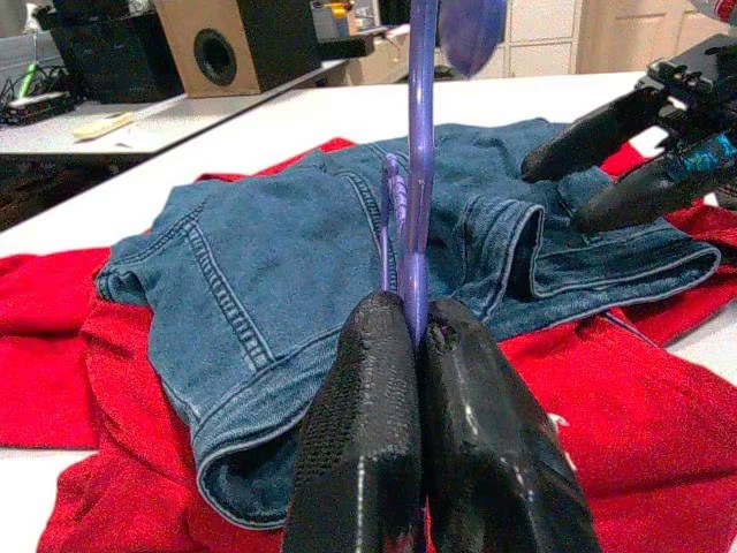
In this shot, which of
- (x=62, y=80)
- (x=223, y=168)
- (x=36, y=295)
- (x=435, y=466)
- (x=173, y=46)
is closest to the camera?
(x=435, y=466)

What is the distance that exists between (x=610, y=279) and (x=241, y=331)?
18.8 centimetres

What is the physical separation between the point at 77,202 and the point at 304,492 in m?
0.646

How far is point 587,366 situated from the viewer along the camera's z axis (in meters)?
0.191

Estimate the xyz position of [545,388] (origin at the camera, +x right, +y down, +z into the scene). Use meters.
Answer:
(0.065, 0.042, 0.183)

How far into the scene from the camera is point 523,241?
229 millimetres

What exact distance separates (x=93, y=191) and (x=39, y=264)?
262 millimetres

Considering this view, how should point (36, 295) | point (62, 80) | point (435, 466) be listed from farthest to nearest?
point (62, 80)
point (36, 295)
point (435, 466)

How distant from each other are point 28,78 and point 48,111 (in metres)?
0.198

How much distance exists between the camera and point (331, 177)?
1.054 ft

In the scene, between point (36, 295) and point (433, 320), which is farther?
point (36, 295)

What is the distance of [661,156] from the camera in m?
0.220

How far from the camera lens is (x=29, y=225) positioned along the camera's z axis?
1.775 feet

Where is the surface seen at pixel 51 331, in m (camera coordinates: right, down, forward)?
(-0.220, 0.035, 0.318)

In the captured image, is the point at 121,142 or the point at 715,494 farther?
the point at 121,142

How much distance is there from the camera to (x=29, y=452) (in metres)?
0.254

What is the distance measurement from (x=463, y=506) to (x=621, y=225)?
0.194 meters

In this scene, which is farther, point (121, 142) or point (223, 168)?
point (121, 142)

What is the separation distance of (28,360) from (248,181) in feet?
0.596

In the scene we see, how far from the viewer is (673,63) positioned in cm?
23.1

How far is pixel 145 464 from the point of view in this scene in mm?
206

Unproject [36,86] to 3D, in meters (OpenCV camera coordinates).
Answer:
(-0.861, -0.488, 1.191)

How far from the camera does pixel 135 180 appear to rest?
0.625 meters
